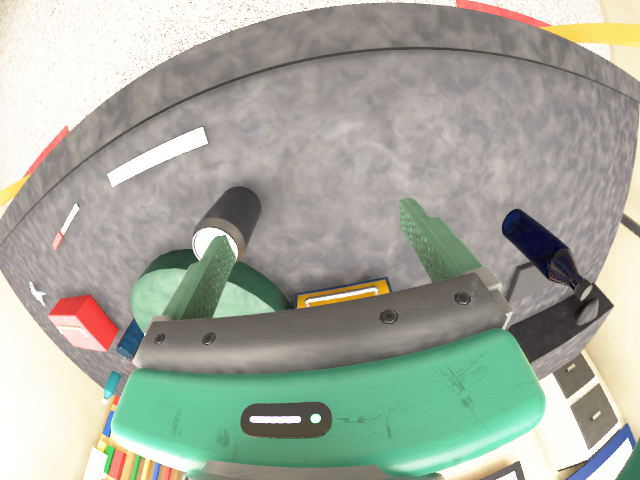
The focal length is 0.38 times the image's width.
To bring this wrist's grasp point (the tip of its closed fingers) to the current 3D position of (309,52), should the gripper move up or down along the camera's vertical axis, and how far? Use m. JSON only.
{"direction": "up", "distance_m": 0.261}

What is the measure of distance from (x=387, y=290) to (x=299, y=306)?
18.7 centimetres

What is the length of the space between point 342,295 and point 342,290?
4.8 cm

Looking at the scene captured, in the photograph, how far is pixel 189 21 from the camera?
0.726 m

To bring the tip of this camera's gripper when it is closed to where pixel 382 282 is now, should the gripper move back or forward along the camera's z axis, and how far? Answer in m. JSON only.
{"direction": "forward", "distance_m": 0.360}

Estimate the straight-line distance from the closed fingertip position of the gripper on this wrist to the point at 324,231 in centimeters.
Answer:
31.0

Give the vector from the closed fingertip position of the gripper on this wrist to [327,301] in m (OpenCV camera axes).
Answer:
(0.021, 0.134, 0.348)

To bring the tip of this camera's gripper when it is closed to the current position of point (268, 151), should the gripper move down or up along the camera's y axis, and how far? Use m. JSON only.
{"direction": "up", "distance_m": 0.139}

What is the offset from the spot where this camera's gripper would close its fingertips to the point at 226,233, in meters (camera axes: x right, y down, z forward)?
(-0.110, -0.002, 0.135)

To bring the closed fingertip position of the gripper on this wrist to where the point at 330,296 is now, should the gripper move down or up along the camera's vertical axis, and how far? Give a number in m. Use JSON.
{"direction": "down", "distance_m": 0.117}

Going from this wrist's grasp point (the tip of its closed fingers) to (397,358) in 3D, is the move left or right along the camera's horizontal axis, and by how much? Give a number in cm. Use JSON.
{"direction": "right", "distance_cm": 2.2}

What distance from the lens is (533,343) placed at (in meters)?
0.586

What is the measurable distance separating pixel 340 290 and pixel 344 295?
0.050 m

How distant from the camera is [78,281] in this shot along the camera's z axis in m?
0.530

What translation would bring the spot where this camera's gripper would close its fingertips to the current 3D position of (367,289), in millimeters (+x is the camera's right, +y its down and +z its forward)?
(98, 103, 315)

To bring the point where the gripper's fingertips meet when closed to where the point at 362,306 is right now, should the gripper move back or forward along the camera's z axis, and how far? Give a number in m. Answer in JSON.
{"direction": "back", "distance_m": 0.090}

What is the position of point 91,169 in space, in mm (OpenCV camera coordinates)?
(-506, -156, 360)

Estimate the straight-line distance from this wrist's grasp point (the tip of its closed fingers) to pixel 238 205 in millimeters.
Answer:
223

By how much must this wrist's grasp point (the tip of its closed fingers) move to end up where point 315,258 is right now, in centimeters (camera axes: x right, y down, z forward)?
(-0.4, 4.3, 34.1)

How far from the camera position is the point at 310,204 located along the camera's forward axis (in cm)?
43.2
